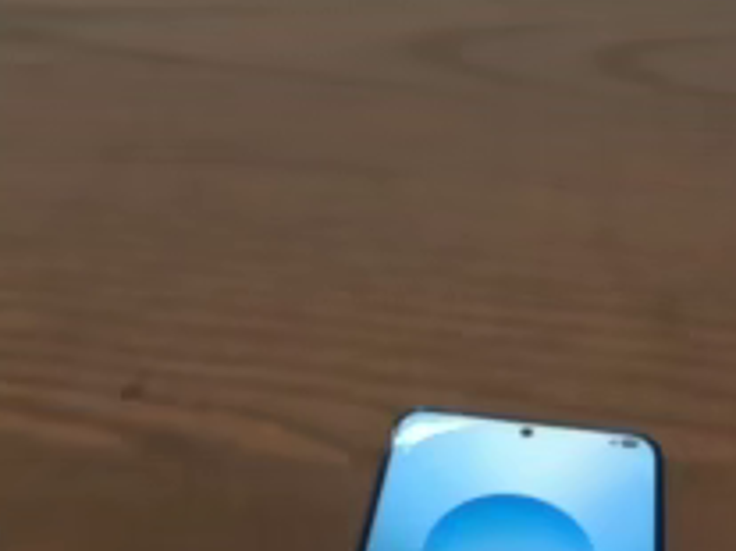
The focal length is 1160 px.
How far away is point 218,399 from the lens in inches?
13.76

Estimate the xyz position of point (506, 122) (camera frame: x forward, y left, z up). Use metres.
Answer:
(0.472, -0.058, 0.063)

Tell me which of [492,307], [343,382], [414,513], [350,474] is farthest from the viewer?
[492,307]

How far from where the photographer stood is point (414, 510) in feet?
1.00

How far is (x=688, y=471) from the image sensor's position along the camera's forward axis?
0.32 m

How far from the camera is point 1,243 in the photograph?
0.41m

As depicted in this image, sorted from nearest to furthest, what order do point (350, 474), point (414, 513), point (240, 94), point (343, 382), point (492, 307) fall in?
point (414, 513)
point (350, 474)
point (343, 382)
point (492, 307)
point (240, 94)

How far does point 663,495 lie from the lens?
0.32m

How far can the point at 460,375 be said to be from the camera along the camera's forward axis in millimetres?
356

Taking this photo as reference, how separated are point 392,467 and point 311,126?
19.1cm

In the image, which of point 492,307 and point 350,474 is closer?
point 350,474

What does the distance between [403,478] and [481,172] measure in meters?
0.16

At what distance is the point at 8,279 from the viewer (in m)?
0.39

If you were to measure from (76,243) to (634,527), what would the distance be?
0.22 meters

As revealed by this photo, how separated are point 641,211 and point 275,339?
0.479ft

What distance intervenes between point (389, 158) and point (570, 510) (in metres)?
0.19

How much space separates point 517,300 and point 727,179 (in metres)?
0.11

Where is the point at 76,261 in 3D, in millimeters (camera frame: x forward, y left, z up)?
(401, 97, 6)

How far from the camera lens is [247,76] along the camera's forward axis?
50.2 cm

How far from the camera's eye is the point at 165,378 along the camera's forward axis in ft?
1.17

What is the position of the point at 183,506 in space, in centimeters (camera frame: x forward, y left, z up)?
(31.9, 4.8, -6.0)

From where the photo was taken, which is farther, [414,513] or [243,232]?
[243,232]

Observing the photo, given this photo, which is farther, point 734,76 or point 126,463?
point 734,76
